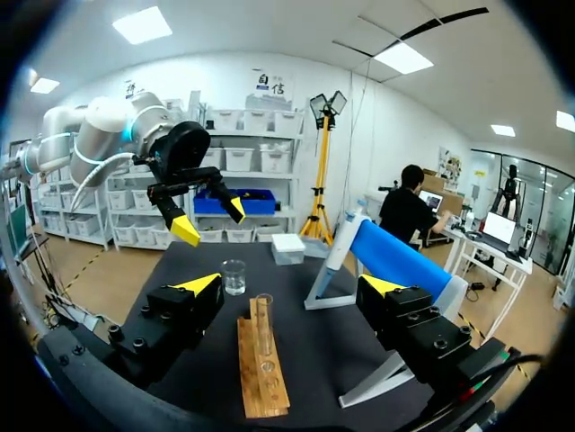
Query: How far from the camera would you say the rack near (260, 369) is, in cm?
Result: approximately 20.1 centimeters
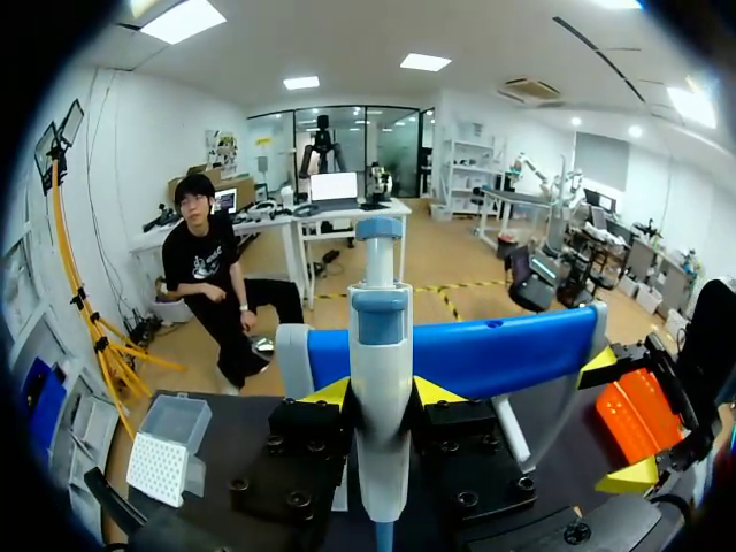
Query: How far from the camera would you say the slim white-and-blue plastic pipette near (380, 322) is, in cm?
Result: approximately 7.8 centimeters
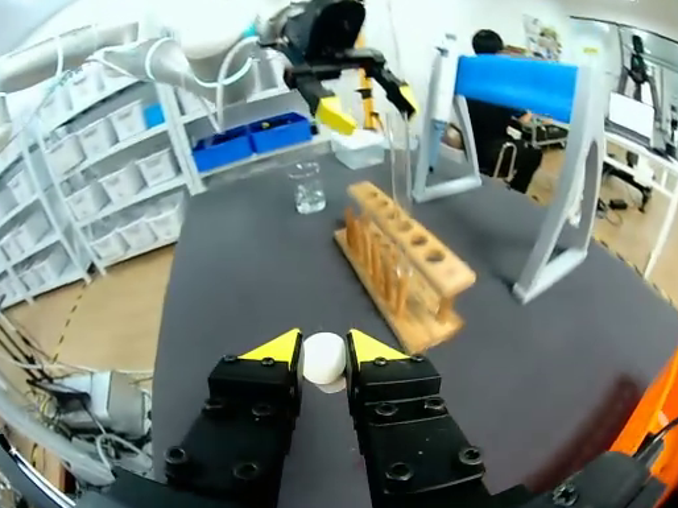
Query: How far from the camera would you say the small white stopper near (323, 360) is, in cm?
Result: approximately 9.7 centimeters
